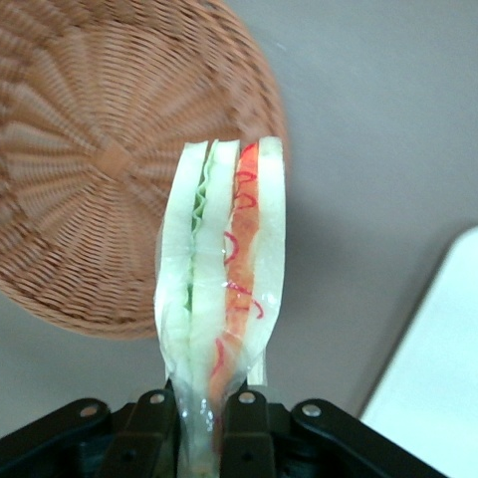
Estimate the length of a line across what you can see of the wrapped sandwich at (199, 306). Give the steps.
Real size ≈ 4.6 cm
Opposite edges: (154, 305), (278, 309)
Size in the image = √((278 − 154)² + (309 − 305)²) = 124 px
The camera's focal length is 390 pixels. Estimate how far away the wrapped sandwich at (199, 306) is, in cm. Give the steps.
Distance = focal length × real size / size in the image = 390 × 4.6 / 124 = 14.5 cm
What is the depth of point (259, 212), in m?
0.158
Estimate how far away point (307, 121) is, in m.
0.318
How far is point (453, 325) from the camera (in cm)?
34.4
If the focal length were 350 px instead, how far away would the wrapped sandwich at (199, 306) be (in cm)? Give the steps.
Distance = focal length × real size / size in the image = 350 × 4.6 / 124 = 13.0 cm
